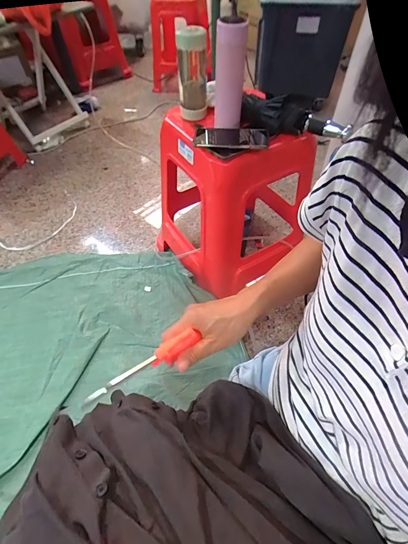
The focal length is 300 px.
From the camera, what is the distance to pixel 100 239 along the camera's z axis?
1146 mm

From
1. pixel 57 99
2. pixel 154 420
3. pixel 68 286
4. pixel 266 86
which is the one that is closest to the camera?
pixel 154 420

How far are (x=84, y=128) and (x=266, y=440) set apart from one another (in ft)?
5.26

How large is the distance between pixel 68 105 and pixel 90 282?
3.730 feet

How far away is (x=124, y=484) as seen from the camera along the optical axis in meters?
0.31

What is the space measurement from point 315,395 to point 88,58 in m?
1.83

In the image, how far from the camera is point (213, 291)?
882mm

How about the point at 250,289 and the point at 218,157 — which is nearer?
the point at 250,289

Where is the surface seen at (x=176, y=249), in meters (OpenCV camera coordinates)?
(-0.099, -0.081, 1.090)

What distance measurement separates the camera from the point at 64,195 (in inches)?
49.82

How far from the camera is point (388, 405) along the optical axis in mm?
246

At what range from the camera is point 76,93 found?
1590 mm

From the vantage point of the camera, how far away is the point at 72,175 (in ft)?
4.41

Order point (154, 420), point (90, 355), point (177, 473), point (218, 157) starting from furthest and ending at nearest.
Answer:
point (90, 355), point (218, 157), point (154, 420), point (177, 473)

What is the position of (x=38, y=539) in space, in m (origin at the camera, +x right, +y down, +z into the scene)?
(-0.157, 0.253, 0.283)

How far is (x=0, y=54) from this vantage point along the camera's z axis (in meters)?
1.58

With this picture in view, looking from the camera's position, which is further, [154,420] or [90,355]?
[90,355]

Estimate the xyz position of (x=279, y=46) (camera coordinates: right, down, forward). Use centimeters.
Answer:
(34.7, -103.5, 137.3)

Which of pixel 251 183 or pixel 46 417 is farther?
pixel 46 417

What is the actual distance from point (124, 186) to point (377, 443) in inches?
49.68

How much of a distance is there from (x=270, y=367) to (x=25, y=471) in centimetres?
64.9

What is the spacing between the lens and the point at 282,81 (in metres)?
1.48

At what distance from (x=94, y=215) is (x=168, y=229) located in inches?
15.28
